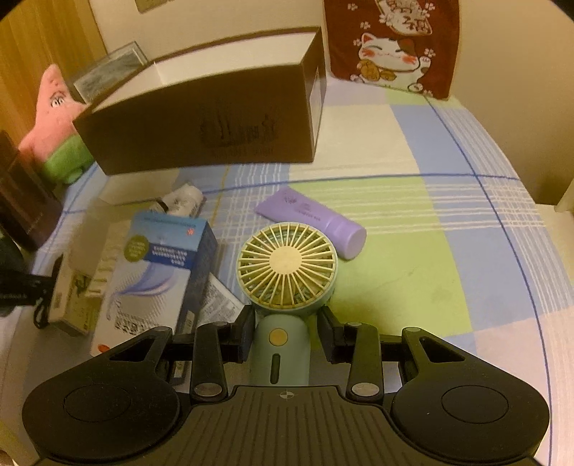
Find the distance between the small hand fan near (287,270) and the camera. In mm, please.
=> About 140 mm.
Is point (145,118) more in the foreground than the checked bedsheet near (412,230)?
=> No.
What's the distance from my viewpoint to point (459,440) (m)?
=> About 0.035 m.
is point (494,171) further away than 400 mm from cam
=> No.
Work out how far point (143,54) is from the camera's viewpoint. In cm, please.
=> About 48.3 cm.
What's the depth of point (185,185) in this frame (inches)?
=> About 11.4 in.
